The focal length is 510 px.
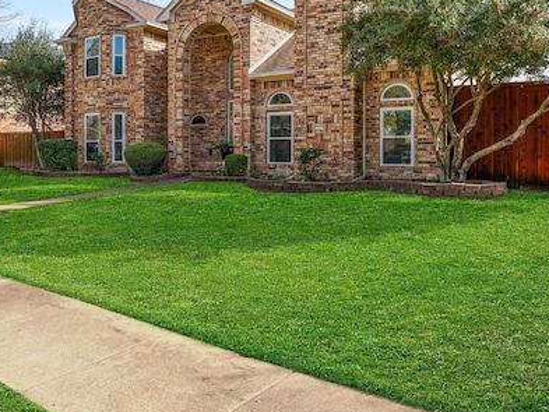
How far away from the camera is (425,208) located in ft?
31.9

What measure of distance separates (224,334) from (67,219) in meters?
6.43

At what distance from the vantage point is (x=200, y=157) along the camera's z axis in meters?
20.0

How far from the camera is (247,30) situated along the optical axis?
1712 centimetres

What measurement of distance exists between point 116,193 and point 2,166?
14.7m

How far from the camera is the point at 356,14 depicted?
45.1 ft

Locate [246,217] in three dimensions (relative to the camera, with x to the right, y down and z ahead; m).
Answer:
(-0.51, 0.19, 9.35)

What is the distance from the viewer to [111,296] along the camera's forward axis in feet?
16.5

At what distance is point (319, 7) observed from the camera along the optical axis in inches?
582

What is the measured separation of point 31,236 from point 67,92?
1492 cm

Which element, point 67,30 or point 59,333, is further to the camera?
point 67,30

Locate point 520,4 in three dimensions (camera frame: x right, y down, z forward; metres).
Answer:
(4.48, -3.67, 9.15)

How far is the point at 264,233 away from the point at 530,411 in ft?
17.1

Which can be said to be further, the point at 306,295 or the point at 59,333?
the point at 306,295

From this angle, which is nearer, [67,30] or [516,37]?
[516,37]

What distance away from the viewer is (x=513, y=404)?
9.91 feet

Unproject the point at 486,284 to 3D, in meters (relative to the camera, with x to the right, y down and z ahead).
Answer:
(2.08, 0.76, 5.14)

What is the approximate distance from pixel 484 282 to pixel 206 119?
1581 cm

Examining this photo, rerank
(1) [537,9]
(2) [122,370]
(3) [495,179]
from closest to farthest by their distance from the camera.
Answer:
(2) [122,370] < (1) [537,9] < (3) [495,179]

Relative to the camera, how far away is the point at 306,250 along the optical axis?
6.78 metres

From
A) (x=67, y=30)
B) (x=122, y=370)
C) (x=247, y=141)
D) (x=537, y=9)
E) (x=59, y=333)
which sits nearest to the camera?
(x=122, y=370)

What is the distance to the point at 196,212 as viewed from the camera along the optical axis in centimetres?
986

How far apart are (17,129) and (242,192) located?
19608mm
